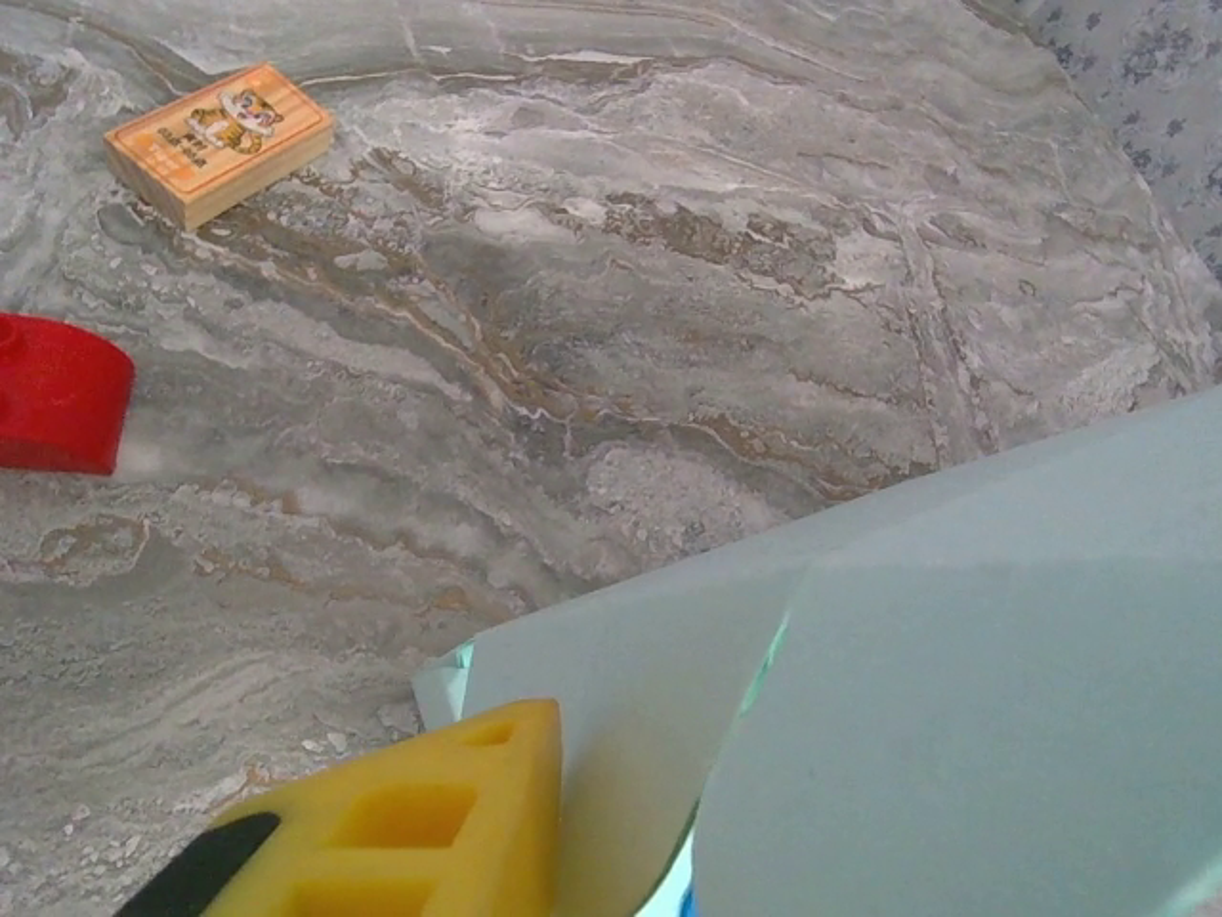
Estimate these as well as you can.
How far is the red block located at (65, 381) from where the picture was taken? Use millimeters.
That's 176 mm.
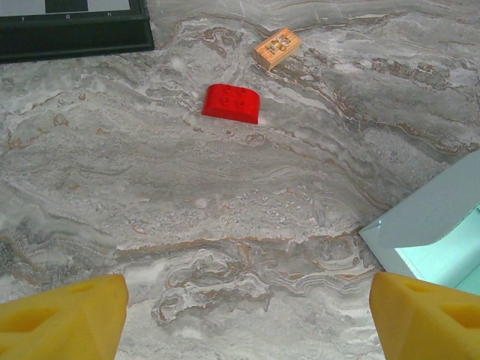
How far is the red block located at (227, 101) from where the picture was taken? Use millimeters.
That's 315 mm.
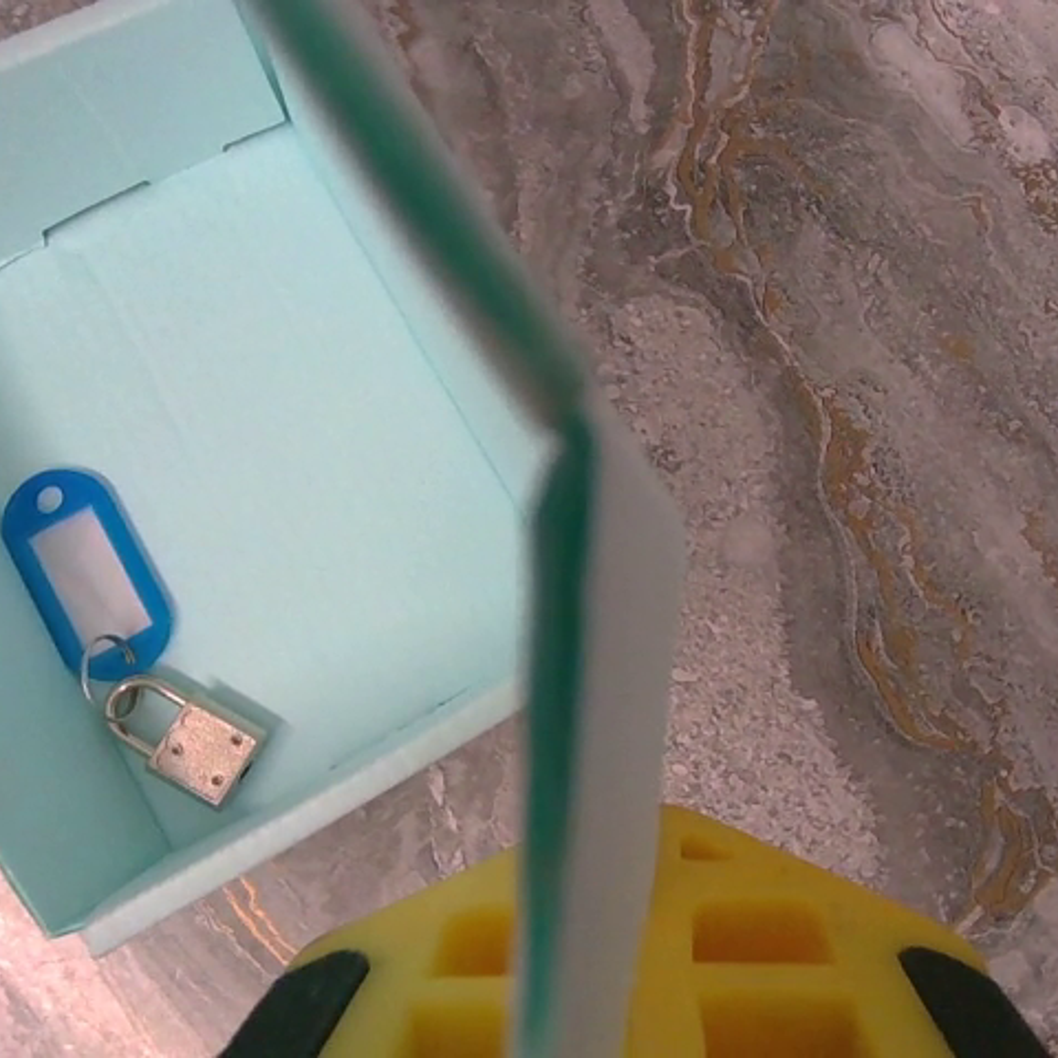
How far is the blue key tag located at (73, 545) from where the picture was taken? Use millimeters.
That's 186 mm.
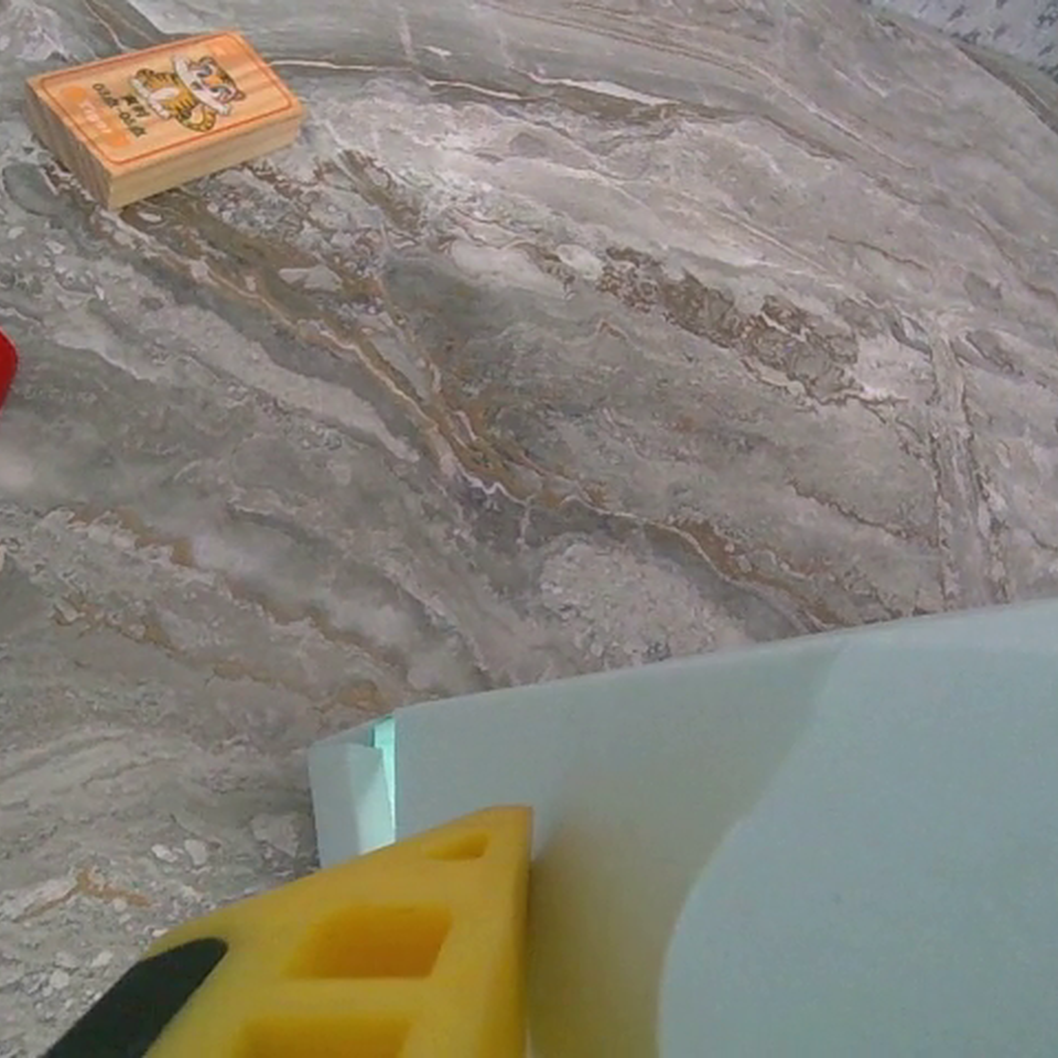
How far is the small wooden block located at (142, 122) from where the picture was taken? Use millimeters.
That's 210 mm.
